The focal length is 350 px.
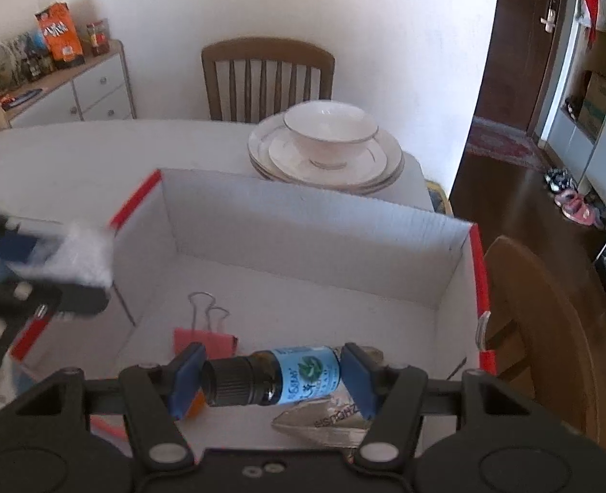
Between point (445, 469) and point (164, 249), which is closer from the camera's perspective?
point (445, 469)

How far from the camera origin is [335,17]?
3.090ft

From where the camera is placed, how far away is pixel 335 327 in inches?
12.21

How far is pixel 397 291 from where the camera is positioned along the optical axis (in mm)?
326

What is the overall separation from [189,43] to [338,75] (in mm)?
515

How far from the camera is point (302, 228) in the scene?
0.995 ft

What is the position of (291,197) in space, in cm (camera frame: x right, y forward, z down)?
(-0.9, 28.6, -3.9)

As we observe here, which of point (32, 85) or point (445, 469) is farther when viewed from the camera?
point (32, 85)

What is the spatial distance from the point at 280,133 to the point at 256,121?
810 millimetres

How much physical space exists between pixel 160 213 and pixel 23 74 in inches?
44.96

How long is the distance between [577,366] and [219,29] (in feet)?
4.060

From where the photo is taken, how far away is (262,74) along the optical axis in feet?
3.556

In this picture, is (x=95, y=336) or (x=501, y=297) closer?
(x=95, y=336)

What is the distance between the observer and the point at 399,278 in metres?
0.314

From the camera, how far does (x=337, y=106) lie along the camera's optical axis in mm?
443

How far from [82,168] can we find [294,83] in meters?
0.771

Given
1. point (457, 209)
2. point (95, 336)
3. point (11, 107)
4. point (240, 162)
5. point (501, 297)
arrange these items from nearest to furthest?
point (95, 336) → point (501, 297) → point (240, 162) → point (11, 107) → point (457, 209)

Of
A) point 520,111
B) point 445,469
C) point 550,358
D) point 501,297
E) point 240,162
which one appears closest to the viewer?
point 445,469

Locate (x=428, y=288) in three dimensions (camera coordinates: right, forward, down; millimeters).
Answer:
(114, 312, 37)

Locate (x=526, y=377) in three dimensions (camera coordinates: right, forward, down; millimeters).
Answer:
(256, 329, 141)

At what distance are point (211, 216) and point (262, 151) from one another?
152 millimetres

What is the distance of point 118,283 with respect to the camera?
0.261 meters

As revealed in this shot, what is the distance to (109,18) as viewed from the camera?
0.981m
